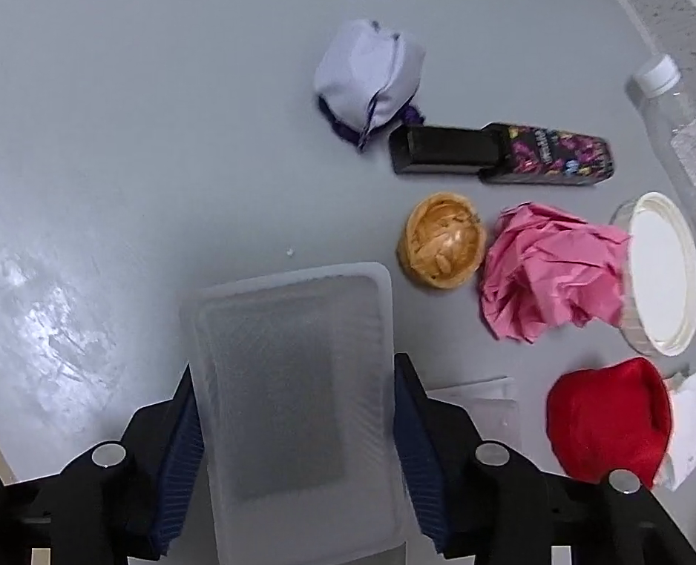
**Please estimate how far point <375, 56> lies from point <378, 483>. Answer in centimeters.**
About 12.7cm, straight-line.

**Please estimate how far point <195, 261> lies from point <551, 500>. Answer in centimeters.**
About 12.2cm, straight-line.

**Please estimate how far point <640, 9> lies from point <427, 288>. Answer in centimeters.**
About 38.3cm, straight-line.

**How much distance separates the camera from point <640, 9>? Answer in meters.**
Around 0.308m.

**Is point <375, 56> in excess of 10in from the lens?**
No

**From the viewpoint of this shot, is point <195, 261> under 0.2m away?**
Yes

